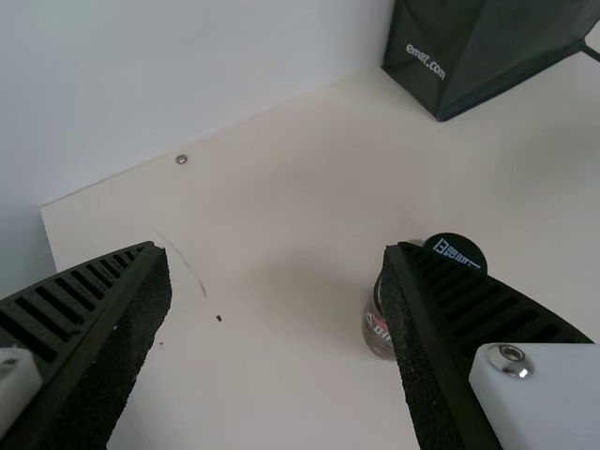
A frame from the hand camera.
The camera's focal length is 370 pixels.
Camera-to-bottle at (377, 336) range (centimeters)? Round it. Return JSON.
Answer:
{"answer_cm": 30}
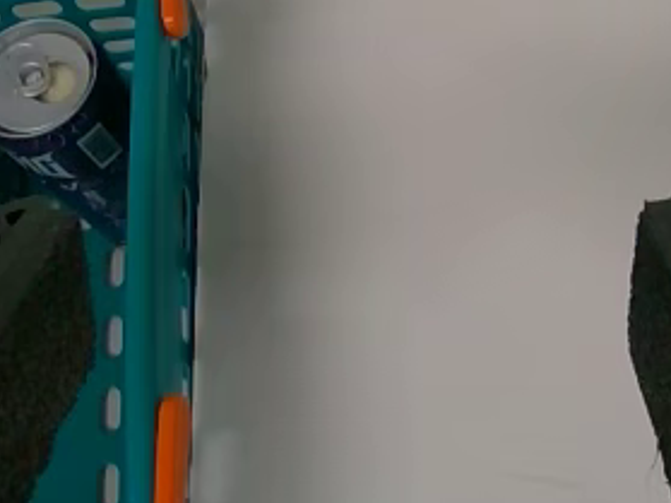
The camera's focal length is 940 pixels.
Camera-to-dark blue can at (46, 92) range (centimeters)? Round it. Return JSON.
Answer:
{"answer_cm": 38}
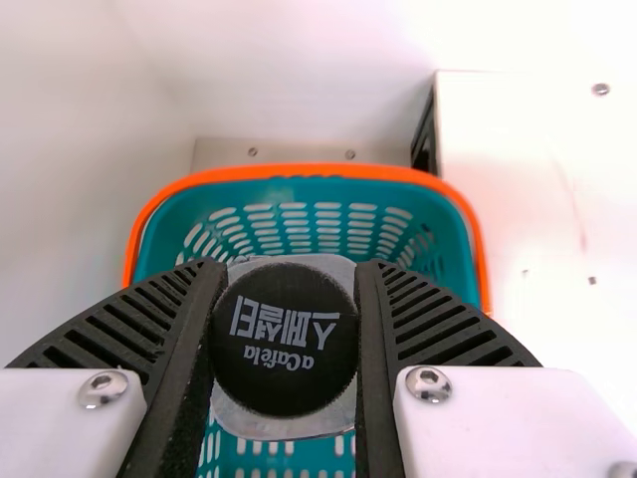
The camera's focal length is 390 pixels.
Camera-to-black cap at (283, 338) range (centimeters)? Round it. Return JSON.
Answer:
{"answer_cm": 10}
